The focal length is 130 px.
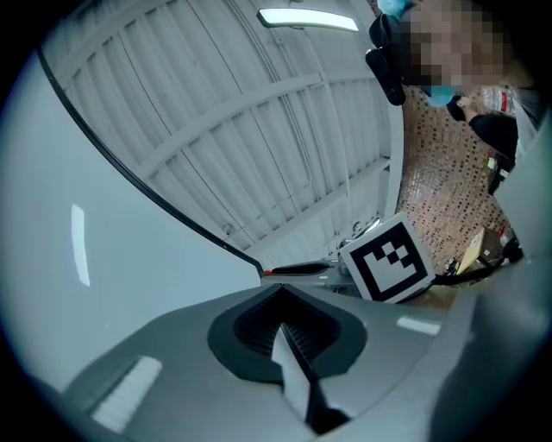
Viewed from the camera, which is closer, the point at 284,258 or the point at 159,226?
the point at 159,226

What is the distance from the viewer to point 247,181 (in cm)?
136.2

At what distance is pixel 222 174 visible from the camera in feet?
3.990

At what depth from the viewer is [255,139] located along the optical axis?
1175 mm

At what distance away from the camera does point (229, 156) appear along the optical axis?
3.810 ft

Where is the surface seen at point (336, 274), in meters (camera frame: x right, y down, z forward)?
(0.066, 0.062, 0.134)

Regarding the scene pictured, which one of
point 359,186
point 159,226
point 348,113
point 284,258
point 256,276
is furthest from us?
point 284,258

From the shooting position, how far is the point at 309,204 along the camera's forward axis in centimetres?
187.1

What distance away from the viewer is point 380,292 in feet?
0.274

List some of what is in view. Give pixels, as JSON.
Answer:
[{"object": "brown pegboard", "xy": [440, 190]}]

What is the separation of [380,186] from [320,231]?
183.9cm

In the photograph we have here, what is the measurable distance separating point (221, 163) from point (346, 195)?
1728 mm

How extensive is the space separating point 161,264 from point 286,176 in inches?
60.34

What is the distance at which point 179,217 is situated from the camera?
18.2 cm

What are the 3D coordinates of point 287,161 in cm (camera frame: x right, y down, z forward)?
(10.2, -66.9, 141.8)

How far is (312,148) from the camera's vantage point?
1454 millimetres

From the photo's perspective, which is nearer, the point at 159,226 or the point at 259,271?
the point at 159,226

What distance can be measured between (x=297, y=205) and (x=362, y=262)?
1.711 metres
